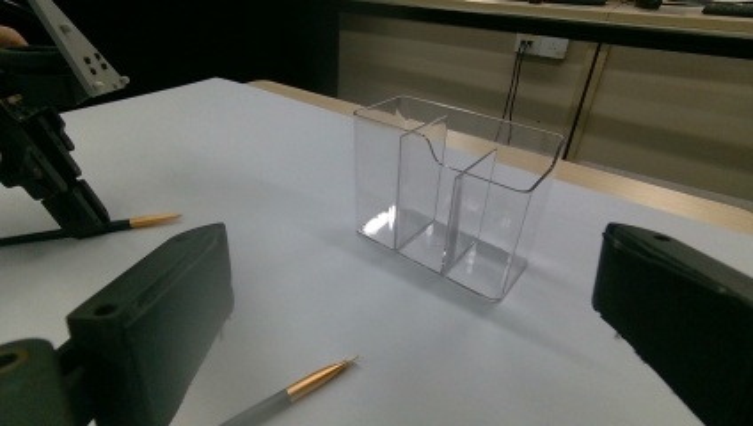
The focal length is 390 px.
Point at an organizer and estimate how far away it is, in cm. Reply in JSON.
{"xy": [443, 210], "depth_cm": 24.7}
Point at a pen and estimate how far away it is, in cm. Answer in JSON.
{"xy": [311, 382], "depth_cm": 19.9}
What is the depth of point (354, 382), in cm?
20.6
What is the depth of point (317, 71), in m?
1.490
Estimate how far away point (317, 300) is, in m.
0.255
